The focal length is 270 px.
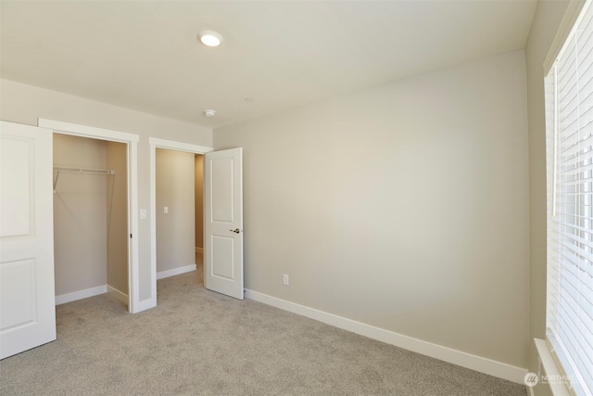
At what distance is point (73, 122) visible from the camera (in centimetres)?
283

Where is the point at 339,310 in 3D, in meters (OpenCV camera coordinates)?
(0.46, 1.20, 2.91)

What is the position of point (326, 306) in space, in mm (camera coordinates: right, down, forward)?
(333, 1199, 3016)

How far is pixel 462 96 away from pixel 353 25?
1.12 m

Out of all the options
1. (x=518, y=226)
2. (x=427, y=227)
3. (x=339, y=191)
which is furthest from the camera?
(x=339, y=191)

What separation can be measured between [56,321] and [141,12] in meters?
3.38

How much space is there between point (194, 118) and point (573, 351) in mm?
3947

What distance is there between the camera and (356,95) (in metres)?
2.74

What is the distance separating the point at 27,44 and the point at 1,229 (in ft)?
5.13

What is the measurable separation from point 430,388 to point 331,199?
176cm

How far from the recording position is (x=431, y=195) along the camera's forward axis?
2.33 metres

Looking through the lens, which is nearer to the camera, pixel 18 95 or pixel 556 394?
pixel 556 394

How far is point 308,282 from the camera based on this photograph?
3160mm

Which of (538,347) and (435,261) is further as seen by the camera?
(435,261)

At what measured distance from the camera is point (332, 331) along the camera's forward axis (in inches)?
111

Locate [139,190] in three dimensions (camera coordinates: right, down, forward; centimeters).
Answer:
(-193, -9, 336)

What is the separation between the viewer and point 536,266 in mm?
1709

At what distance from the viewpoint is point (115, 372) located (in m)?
2.16

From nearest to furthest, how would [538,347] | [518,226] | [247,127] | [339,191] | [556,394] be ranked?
1. [556,394]
2. [538,347]
3. [518,226]
4. [339,191]
5. [247,127]

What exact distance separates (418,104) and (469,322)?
1.85 m

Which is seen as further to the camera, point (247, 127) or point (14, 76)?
point (247, 127)

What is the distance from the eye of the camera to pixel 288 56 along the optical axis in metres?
2.07

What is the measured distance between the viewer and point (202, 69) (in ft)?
7.39
